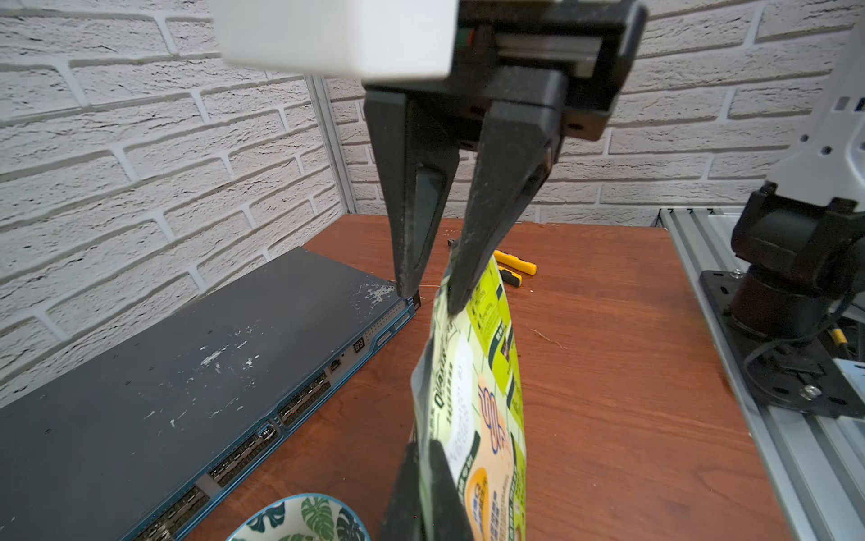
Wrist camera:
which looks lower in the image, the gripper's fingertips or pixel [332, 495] Pixel [332, 495] is lower in the image.
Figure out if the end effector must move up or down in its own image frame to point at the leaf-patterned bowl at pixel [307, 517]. In this camera frame, the fingers aim at the leaf-patterned bowl at pixel [307, 517] once they move down.
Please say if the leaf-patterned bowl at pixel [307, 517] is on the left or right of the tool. Aligning the TCP with the leaf-patterned bowl at pixel [307, 517] requires a shift to the left.
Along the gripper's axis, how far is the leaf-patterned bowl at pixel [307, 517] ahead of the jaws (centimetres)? In the pointing direction, the distance still to close between the jaws and the leaf-patterned bowl at pixel [307, 517] is 6.2 cm.
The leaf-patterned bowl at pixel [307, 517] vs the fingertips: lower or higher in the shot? In the shot, the leaf-patterned bowl at pixel [307, 517] appears lower than the fingertips.
